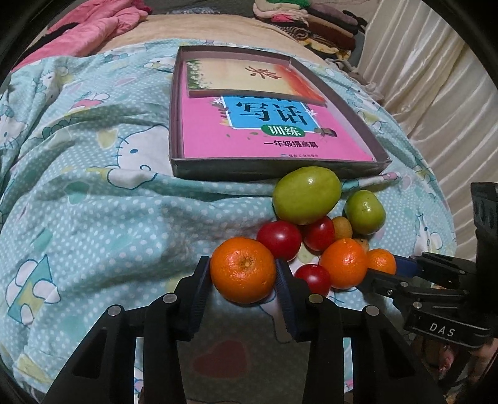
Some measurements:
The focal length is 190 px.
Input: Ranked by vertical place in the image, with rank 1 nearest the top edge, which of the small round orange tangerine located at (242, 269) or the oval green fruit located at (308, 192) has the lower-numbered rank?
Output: The oval green fruit
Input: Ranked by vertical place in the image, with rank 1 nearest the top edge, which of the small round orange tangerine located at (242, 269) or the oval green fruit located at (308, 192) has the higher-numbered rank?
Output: The small round orange tangerine
